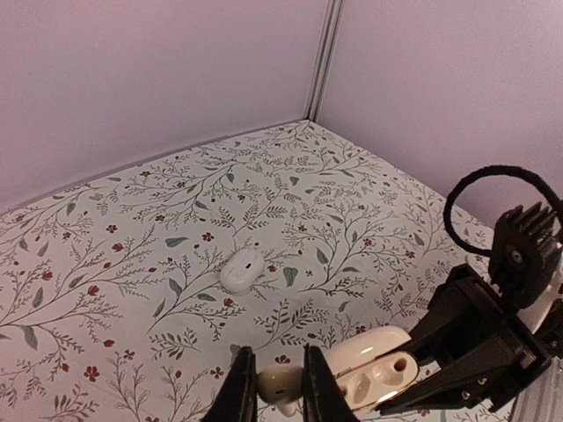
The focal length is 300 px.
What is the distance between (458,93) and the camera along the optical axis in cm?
56.7

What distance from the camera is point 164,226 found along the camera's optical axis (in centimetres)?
40.9

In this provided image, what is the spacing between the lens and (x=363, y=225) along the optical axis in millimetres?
489

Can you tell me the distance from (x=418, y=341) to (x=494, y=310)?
56 millimetres

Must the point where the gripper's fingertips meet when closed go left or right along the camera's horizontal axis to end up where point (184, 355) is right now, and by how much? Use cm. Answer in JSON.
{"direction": "left", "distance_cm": 9.6}

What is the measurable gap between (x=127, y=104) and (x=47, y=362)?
427 mm

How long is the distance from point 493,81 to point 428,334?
24.37 inches

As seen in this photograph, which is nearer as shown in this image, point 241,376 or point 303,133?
point 241,376

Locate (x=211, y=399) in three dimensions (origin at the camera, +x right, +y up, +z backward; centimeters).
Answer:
(-6.4, -18.2, -23.9)

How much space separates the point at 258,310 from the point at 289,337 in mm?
48

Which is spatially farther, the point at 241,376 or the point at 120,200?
the point at 120,200

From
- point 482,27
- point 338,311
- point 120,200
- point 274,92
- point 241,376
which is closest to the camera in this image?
point 241,376

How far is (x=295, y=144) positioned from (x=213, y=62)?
0.855 ft

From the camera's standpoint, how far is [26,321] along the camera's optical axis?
0.796 ft

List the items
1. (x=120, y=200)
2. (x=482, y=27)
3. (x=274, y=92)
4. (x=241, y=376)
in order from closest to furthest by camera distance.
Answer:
(x=241, y=376) < (x=120, y=200) < (x=482, y=27) < (x=274, y=92)

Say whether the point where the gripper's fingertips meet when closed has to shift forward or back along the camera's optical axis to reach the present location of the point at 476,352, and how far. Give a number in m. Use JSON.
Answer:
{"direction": "forward", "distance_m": 0.037}

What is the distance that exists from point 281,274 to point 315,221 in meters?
0.126

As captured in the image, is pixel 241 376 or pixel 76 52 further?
pixel 76 52

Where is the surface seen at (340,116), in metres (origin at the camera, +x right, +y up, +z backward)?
(0.176, 0.258, -0.817)

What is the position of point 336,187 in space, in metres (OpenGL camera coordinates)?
(0.110, 0.037, -0.566)

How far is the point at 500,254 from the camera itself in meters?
0.125

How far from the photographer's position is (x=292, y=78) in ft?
2.436

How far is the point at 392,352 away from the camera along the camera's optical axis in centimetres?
14.1

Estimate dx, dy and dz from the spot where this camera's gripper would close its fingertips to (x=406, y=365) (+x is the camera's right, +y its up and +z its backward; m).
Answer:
(0.067, -0.032, -0.041)

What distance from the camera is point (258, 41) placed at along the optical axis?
0.595 m

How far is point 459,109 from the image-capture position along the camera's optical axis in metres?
0.580

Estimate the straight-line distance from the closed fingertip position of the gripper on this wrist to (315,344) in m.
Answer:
0.238
